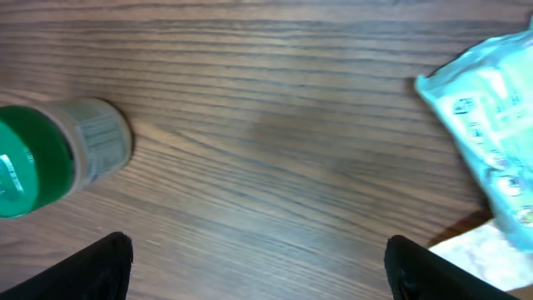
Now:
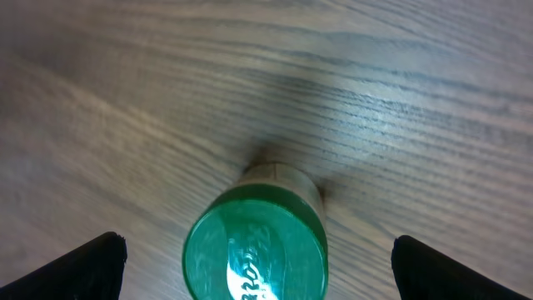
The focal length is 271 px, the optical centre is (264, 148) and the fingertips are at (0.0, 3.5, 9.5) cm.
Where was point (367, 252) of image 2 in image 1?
[177, 157]
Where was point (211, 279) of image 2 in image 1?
out of view
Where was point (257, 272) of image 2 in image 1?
out of view
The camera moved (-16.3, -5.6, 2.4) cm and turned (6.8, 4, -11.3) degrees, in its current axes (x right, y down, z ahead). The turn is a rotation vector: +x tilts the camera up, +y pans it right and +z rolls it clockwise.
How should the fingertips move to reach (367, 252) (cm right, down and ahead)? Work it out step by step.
Same point in image 1: (177, 157)
Lens distortion: small
Corrected for the turn = (177, 157) rotated by (-6.8, -4, 11.3) degrees = (152, 170)
Disparity in x = 152 - 367 = -215 px
Pixels from centre = 152 - 264 = -112 px
Depth = (focal length * move right - pixels from centre * move ahead) / disparity = (271 * (-16.3) - (-112) * 2.4) / (-215) = (-4417.3 - (-268.8)) / (-215) = -4148.5 / (-215) = 19.3 cm
Right of the camera = (x - centre x) * depth / focal length = (367 - 264) * 19.3 / 271 = 7.3 cm
Down from the camera = (y - centre y) * depth / focal length = (252 - 148) * 19.3 / 271 = 7.4 cm
From the fingertips = (right, down, depth) - fingertips = (7.3, 7.4, 19.3) - (0.0, 3.5, 9.5) = (7.3, 3.9, 9.8) cm
Between the fingers? no
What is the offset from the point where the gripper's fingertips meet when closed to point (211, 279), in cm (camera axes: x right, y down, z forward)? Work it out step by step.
Same point in image 1: out of view, so can't triangulate
Depth ≈ 12.0 cm
Right of the camera = (x - centre x) * depth / focal length = (211 - 264) * 12.0 / 271 = -2.3 cm
Down from the camera = (y - centre y) * depth / focal length = (279 - 148) * 12.0 / 271 = 5.8 cm
From the fingertips = (right, down, depth) - fingertips = (-2.3, 5.8, 12.0) - (0.0, 3.5, 9.5) = (-2.3, 2.3, 2.5) cm
Between the fingers? no
